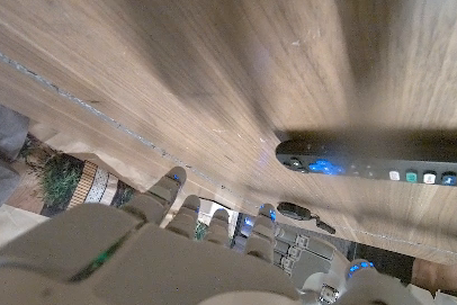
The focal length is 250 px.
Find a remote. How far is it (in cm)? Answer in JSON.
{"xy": [449, 164], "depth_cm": 14.4}
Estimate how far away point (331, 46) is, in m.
0.12
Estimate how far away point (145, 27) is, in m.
0.14
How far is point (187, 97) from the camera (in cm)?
20.4
